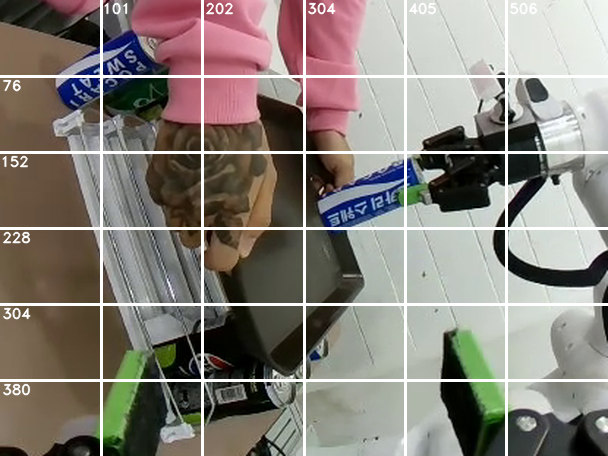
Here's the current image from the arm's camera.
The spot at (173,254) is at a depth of 0.676 meters.
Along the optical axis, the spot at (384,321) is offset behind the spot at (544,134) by 1.631 meters.
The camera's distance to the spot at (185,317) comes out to 0.639 meters.
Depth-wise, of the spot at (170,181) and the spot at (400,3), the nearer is the spot at (170,181).
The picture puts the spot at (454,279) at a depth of 2.053 meters.
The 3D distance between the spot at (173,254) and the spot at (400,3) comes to 1.707 meters.
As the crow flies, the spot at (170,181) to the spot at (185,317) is 0.303 meters.
